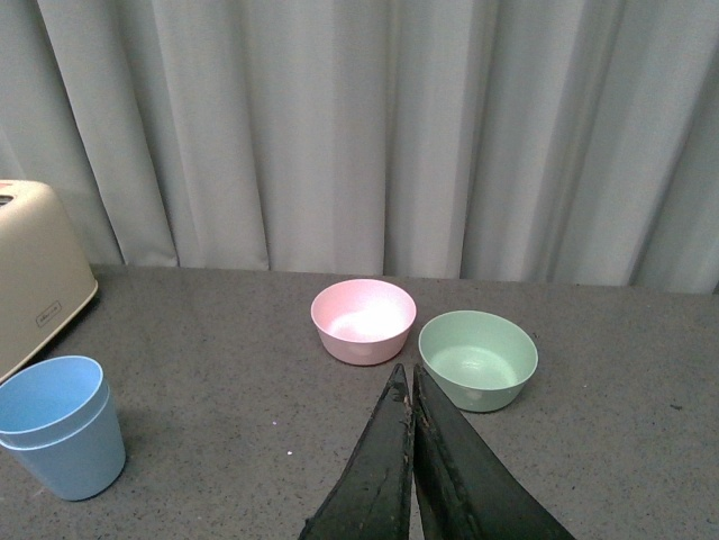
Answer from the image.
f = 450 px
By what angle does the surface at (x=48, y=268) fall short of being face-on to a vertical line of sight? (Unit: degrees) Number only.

89

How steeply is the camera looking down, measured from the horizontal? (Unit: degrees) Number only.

31

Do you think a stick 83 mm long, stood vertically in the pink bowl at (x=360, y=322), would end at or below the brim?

No

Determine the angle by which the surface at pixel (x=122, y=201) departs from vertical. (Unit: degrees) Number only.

12

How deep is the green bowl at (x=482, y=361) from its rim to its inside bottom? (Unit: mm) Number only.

45

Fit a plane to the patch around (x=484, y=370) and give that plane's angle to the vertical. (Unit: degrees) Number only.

84

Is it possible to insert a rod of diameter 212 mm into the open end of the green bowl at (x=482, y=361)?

No

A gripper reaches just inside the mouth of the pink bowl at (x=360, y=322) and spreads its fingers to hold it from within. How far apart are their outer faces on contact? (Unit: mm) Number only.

114

